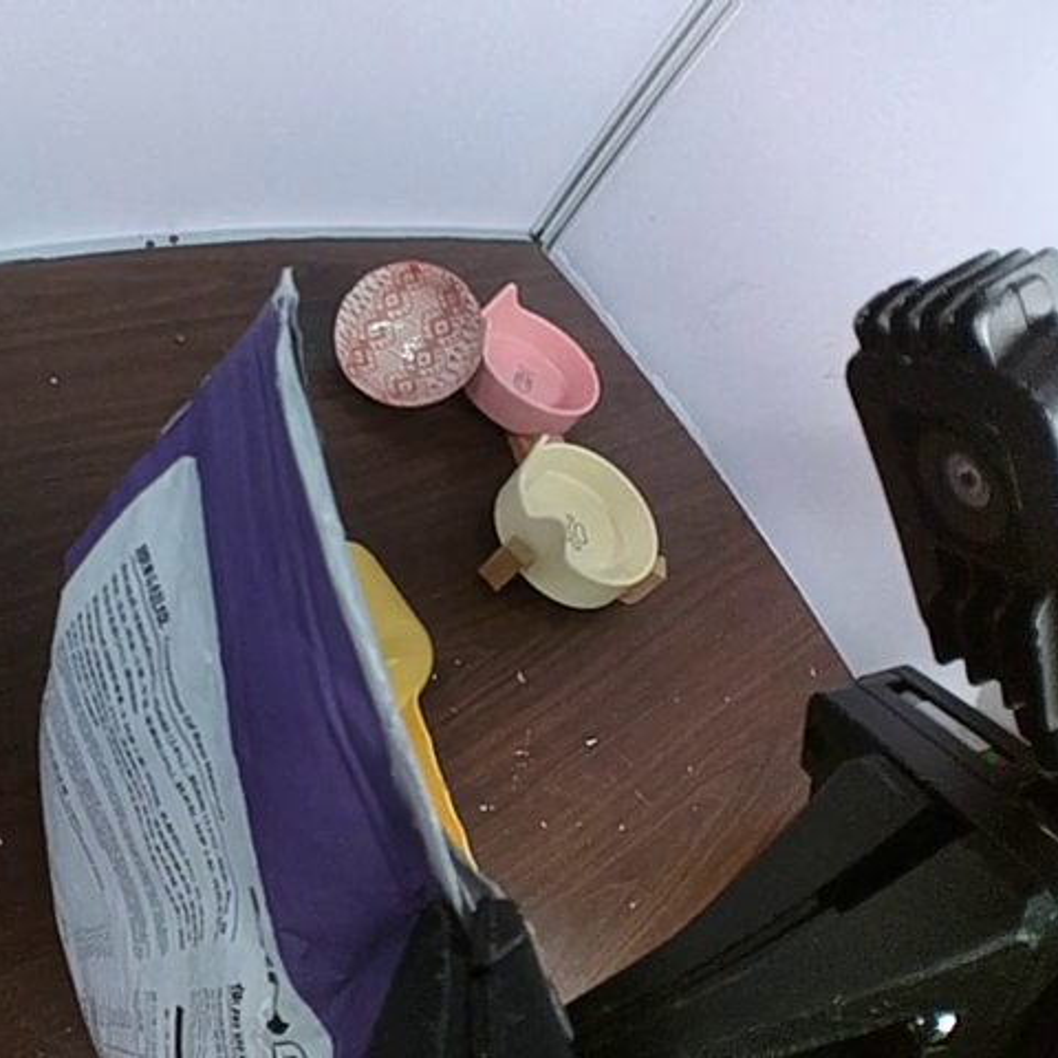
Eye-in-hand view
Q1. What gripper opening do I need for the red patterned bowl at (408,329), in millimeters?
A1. roughly 115 millimetres

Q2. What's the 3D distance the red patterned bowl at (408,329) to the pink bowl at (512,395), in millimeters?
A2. roughly 101 millimetres

